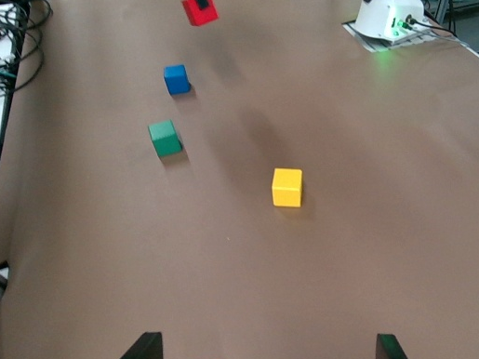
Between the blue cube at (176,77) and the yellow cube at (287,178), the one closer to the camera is the yellow cube.
